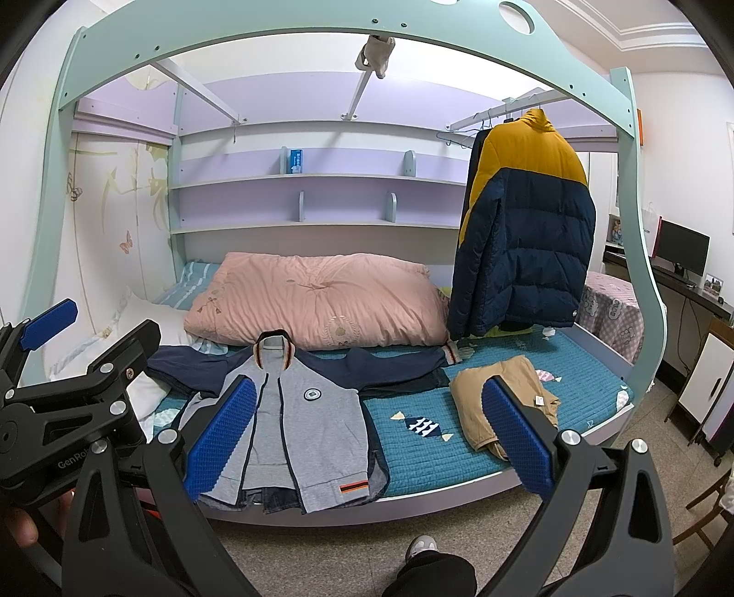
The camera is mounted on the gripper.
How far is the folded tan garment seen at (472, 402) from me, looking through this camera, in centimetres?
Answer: 63.4
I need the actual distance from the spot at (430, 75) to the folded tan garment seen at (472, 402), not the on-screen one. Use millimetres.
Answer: 1576
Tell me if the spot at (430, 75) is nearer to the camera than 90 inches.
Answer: Yep.
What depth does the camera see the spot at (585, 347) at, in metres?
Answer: 0.886
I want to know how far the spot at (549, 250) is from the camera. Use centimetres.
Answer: 78.7
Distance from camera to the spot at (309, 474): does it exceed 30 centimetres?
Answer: Yep.
